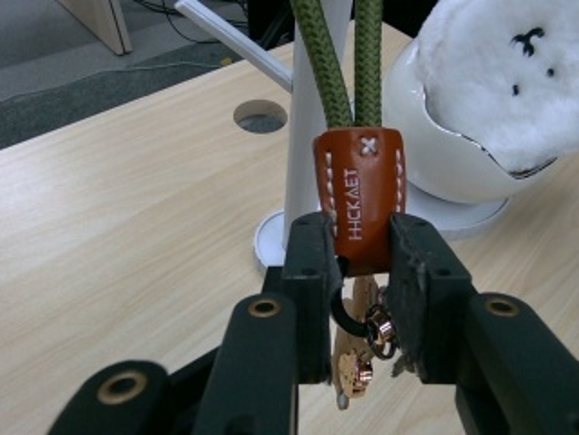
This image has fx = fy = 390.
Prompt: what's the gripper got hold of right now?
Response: it's holding a keychain by its leather piece, with a braided cord looped through it.

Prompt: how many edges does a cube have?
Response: twelve edges

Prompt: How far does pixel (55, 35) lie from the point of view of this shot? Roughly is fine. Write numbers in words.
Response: One hundred fifty-eight centimetres

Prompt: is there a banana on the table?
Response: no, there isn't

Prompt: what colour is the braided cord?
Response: olive green

